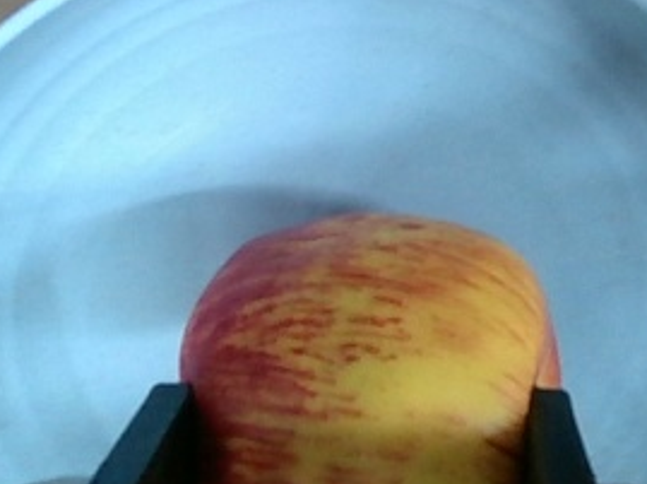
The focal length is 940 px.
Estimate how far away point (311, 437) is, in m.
0.128
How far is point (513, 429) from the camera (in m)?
0.136
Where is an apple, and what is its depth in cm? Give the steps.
Position in the image: (364, 352)
Endpoints: (195, 397), (519, 453)
Span in pixels = √((519 − 195)² + (453 − 397)²) = 329 px
Actual span ≈ 4.9 cm
Distance = focal length × actual span ÷ span in pixels = 940 × 4.9 ÷ 329 = 14.0 cm
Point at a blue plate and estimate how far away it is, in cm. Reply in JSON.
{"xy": [260, 71], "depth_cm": 18.5}
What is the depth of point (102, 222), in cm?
19.0
